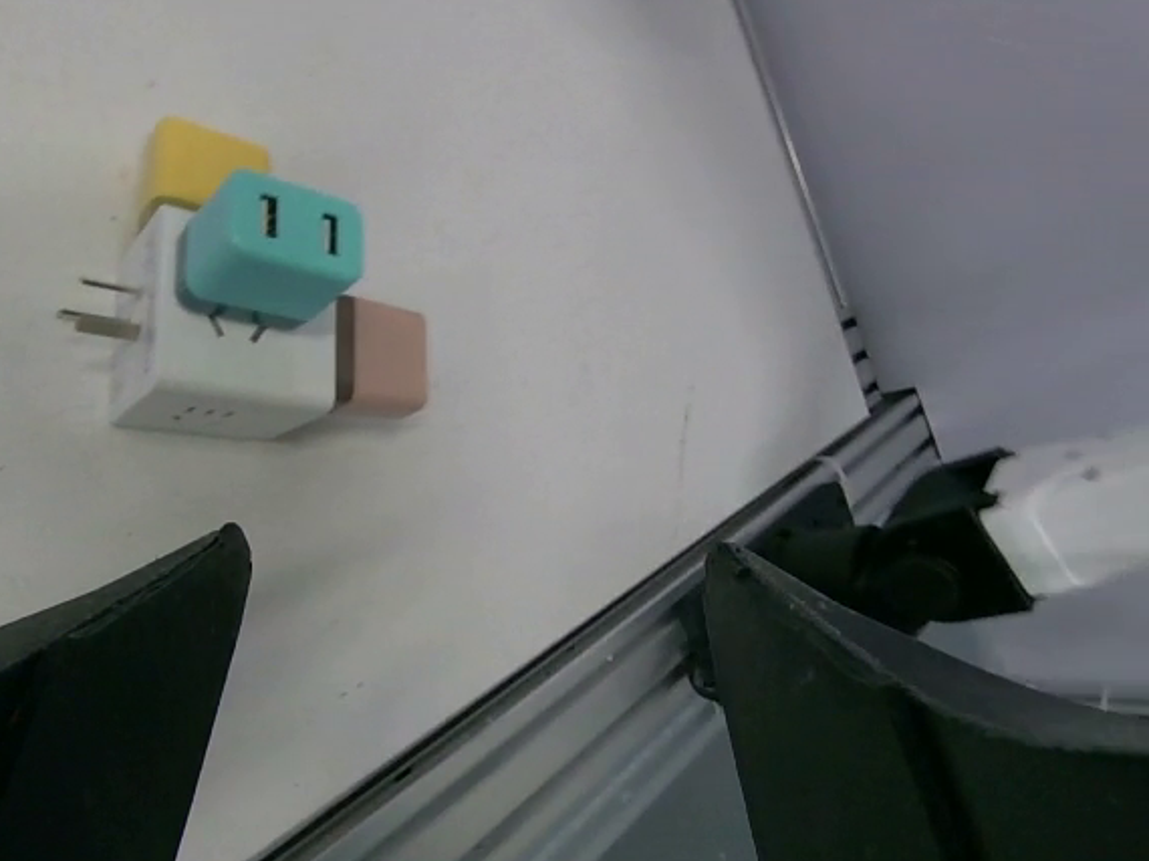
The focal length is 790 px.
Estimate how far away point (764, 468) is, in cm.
52.6
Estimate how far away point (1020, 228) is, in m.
0.593
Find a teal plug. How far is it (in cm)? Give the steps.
Pixel: (271, 253)
Opposite edges: (182, 235), (361, 266)
Apparent size = √((361 − 182)² + (266 − 235)²) = 182 px
Physical size ≈ 5.3 cm
Depth = focal length × physical size ÷ apparent size = 790 × 5.3 ÷ 182 = 23.0 cm
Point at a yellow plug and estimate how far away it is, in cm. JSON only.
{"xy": [190, 158], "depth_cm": 27.2}
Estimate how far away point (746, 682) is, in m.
0.124
